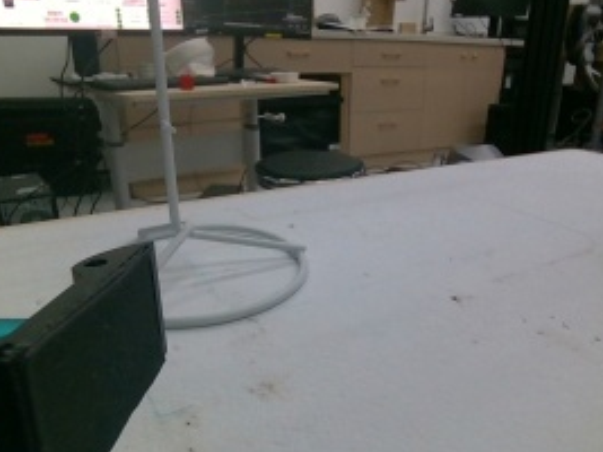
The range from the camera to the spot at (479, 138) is 349 cm.
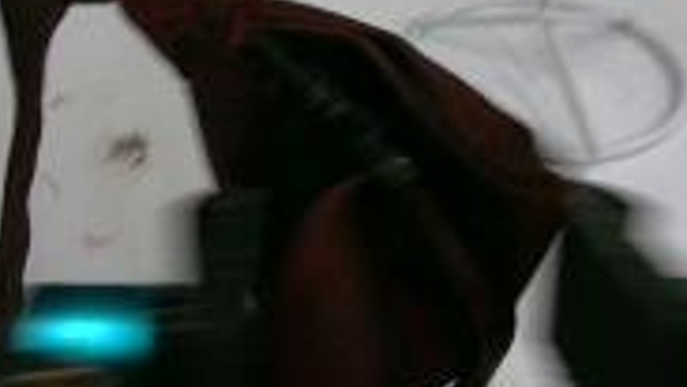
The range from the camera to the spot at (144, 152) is 36 cm.
